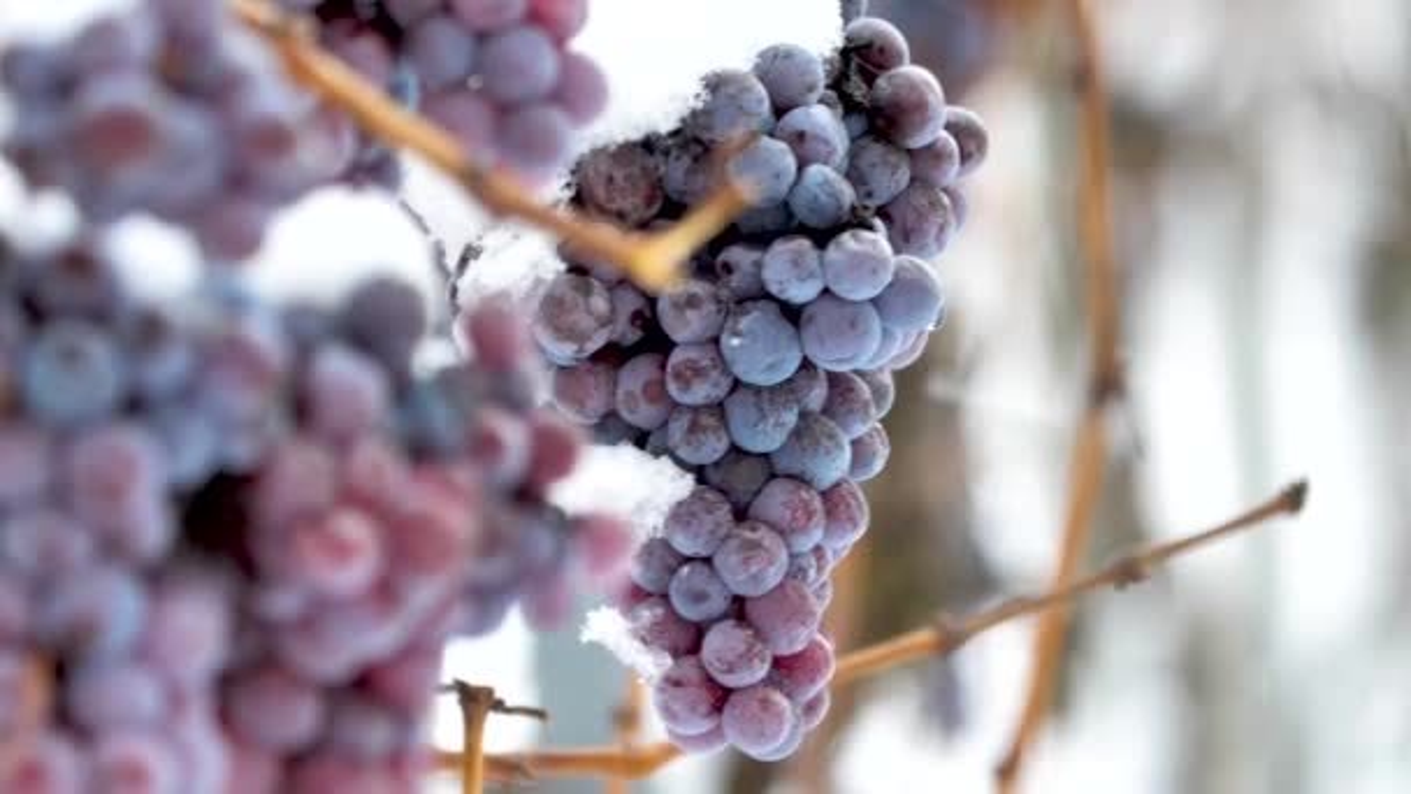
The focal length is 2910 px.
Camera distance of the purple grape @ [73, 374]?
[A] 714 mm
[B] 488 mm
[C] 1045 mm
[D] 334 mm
[D] 334 mm
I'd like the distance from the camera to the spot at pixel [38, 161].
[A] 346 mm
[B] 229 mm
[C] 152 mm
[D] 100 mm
[A] 346 mm
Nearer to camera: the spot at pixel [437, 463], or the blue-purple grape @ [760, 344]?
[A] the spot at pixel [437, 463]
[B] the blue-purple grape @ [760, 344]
[A] the spot at pixel [437, 463]
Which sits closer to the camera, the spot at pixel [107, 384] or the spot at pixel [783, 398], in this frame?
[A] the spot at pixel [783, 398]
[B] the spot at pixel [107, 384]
[B] the spot at pixel [107, 384]
